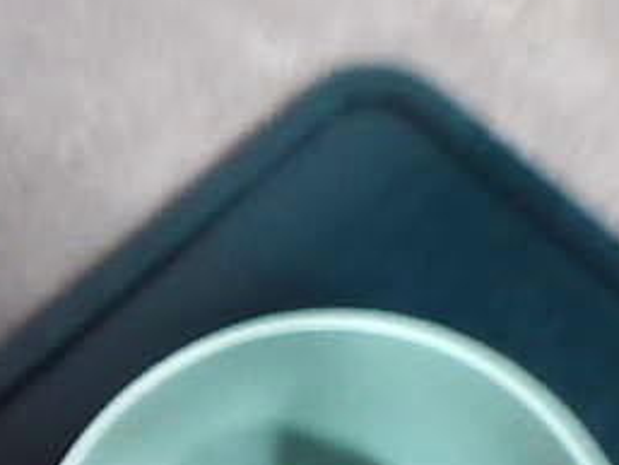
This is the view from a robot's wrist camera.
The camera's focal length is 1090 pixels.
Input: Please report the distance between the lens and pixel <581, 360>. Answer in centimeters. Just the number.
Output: 29.6
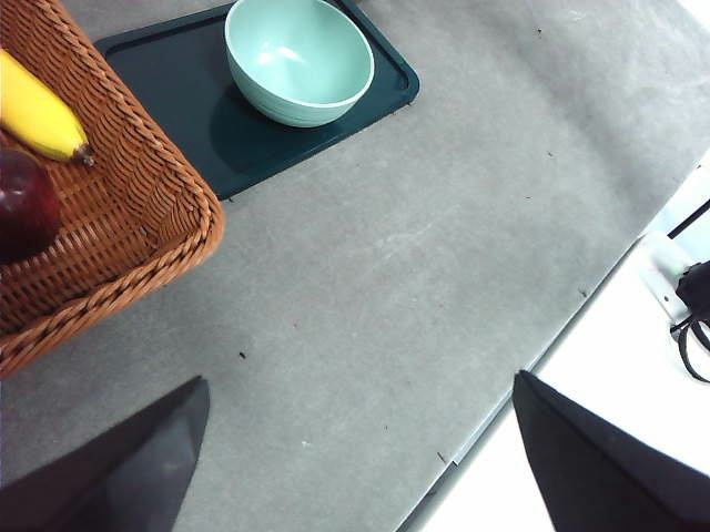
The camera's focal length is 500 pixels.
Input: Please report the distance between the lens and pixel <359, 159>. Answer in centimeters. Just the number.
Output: 45.3
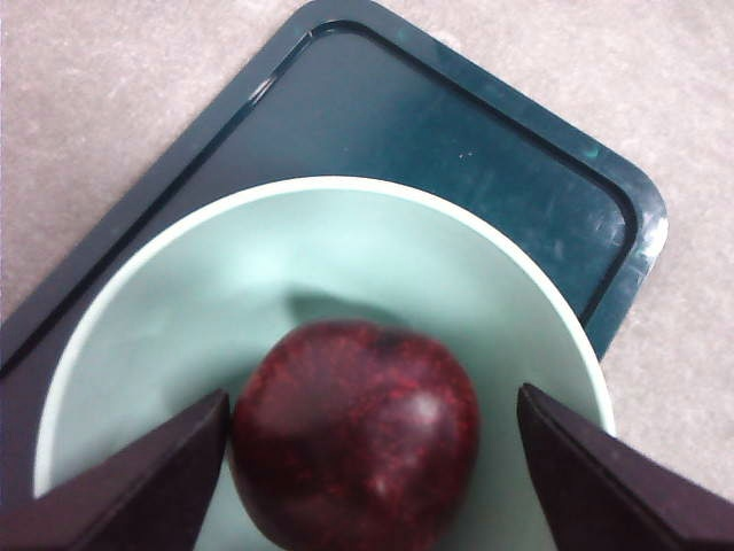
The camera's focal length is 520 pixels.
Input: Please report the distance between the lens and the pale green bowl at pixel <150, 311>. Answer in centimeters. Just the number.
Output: 12.8
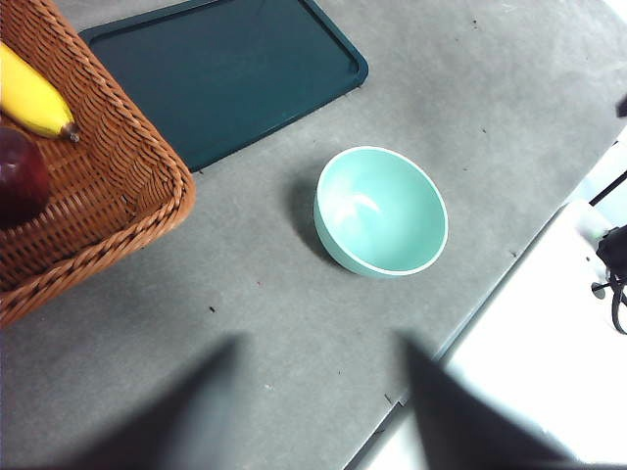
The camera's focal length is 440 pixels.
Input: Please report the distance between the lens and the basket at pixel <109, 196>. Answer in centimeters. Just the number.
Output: 34.2
